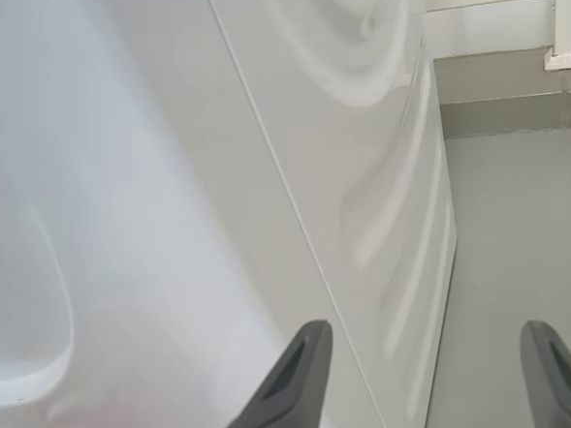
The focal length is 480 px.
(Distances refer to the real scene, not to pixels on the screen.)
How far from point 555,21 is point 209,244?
85.9cm

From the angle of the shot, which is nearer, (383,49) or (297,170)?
(297,170)

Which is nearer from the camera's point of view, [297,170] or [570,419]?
[570,419]

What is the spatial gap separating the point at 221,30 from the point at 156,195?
63mm

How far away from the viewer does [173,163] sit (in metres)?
0.166

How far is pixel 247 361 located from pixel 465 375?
34.2 cm

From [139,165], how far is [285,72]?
87 mm

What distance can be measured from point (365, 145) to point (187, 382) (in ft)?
0.581

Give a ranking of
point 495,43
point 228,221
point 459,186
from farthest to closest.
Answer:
point 495,43, point 459,186, point 228,221

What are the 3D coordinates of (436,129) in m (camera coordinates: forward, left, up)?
(0.540, -0.174, 0.100)

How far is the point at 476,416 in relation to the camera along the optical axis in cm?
43.0

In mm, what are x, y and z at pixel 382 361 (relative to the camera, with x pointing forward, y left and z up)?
(325, -67, -105)

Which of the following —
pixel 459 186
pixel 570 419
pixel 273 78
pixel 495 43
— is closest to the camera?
pixel 570 419

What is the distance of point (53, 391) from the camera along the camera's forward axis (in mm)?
314

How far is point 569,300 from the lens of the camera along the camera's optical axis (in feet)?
1.649

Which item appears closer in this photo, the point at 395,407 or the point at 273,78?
the point at 273,78

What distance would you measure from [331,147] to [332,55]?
0.051 m

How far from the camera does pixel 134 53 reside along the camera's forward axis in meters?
0.152

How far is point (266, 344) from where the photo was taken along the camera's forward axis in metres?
0.209

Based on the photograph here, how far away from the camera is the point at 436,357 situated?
1.628 ft

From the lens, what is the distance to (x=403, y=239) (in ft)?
1.287

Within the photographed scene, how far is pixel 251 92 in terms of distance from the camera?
0.199m

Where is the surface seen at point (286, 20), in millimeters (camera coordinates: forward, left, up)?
(227, -2, 86)
